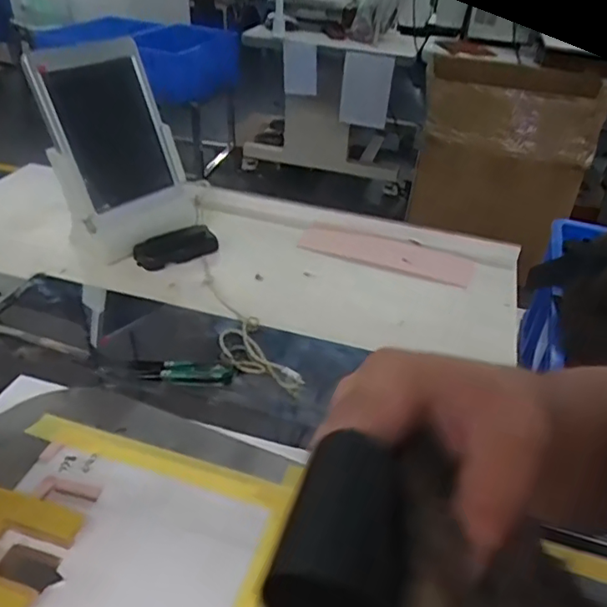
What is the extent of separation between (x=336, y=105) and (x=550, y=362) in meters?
2.032

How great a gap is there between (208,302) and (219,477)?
0.809 ft

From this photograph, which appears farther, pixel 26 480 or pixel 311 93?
pixel 311 93

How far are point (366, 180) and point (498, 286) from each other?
7.109 ft

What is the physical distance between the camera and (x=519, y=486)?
198 millimetres

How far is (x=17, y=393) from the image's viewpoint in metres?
0.518

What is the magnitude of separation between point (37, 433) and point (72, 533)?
0.394ft

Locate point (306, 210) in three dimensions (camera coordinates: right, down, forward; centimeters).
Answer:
(0.4, -14.2, 85.3)

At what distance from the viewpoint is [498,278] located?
2.450 ft

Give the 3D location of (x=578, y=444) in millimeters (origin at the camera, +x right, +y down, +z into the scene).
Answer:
(172, 88, 340)

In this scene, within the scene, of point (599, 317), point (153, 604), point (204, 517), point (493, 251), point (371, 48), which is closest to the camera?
point (153, 604)

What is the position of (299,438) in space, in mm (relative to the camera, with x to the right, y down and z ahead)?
(-4, 120, 484)

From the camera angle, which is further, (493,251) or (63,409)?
(493,251)

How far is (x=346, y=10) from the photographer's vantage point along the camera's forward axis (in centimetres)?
234.1

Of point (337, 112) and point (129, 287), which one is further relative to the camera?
point (337, 112)

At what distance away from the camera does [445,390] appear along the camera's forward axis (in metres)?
0.215

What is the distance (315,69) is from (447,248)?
1.744 m

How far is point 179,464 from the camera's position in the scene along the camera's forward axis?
46.0cm

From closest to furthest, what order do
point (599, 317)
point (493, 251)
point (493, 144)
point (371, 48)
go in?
point (599, 317), point (493, 251), point (493, 144), point (371, 48)

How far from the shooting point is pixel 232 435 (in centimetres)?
48.6

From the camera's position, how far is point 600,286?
646 millimetres

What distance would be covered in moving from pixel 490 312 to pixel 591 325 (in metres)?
0.117

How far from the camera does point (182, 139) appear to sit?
2.670 meters
